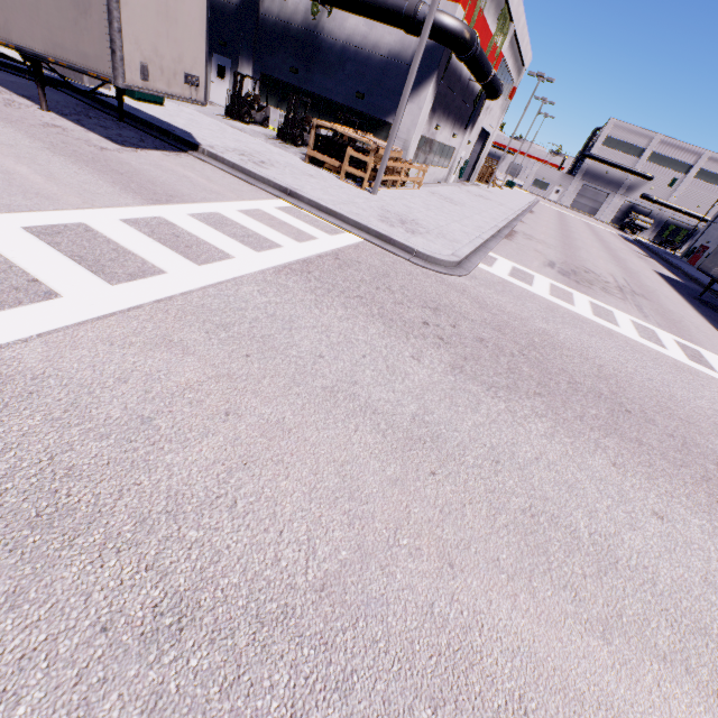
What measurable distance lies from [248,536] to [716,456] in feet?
25.4

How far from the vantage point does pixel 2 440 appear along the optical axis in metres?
2.69

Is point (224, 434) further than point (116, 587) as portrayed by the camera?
Yes

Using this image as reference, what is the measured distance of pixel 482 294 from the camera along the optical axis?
9.24 m

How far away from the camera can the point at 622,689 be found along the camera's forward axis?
105 inches

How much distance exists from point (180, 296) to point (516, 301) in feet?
27.1

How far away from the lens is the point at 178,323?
14.6ft

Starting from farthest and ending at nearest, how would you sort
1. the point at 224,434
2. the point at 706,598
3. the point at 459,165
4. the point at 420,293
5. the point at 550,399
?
the point at 459,165, the point at 420,293, the point at 550,399, the point at 706,598, the point at 224,434

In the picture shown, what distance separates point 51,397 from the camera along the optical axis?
122 inches

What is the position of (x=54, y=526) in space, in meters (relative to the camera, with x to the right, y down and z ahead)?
(-2.01, 1.10, 2.36)

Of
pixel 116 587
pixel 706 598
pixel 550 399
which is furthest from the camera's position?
pixel 550 399

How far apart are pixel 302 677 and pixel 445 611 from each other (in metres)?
1.14

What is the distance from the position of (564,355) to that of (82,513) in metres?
8.24

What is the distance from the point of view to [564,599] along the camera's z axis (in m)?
3.10

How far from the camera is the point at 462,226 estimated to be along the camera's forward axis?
1491cm

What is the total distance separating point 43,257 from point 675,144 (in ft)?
292

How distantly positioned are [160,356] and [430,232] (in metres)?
10.1

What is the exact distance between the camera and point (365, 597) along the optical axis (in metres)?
2.61

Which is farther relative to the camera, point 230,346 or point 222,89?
point 222,89

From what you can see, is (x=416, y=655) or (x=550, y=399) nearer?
(x=416, y=655)

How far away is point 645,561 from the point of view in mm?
3732

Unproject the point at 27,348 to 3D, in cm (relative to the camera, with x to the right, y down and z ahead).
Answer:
(-317, -10, 343)

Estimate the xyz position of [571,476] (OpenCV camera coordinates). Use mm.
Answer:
(2646, 1459, 4469)
